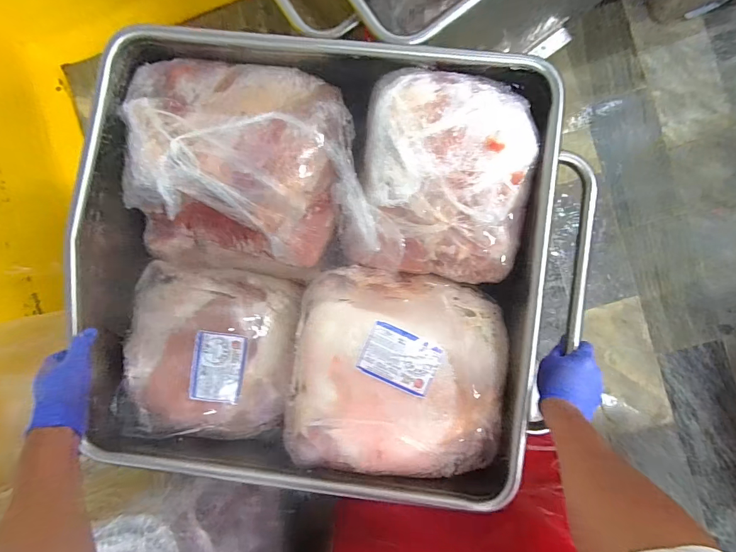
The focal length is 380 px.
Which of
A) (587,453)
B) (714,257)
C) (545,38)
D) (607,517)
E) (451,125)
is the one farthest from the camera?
(714,257)

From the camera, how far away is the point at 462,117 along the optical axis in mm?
526

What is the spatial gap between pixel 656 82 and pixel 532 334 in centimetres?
110.1

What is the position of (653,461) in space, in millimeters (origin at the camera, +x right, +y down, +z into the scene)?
(842, 548, 1112)

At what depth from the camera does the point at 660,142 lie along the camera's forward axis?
1.141 metres

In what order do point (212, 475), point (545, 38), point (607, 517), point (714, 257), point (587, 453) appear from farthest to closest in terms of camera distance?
point (714, 257) → point (545, 38) → point (212, 475) → point (587, 453) → point (607, 517)

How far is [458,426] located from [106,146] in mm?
667

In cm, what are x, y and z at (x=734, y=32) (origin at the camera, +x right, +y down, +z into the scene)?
(106.6, -70.9, 109.7)

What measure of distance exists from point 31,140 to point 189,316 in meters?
1.020

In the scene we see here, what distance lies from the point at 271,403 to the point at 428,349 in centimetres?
27.7

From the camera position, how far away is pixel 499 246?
0.566 metres

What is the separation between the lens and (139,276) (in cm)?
63.1

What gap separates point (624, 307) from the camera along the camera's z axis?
3.773 ft

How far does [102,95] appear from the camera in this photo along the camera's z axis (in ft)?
1.796

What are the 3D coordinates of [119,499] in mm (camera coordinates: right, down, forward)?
(-388, 350, 589)

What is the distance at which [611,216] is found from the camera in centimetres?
115.8

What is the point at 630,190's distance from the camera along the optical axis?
1.145 metres

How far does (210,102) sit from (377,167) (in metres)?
0.270

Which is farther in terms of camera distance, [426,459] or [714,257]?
[714,257]

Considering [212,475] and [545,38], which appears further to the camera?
[545,38]

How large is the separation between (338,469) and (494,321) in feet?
1.073

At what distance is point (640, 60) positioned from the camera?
1.137 meters

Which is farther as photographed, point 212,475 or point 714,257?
point 714,257
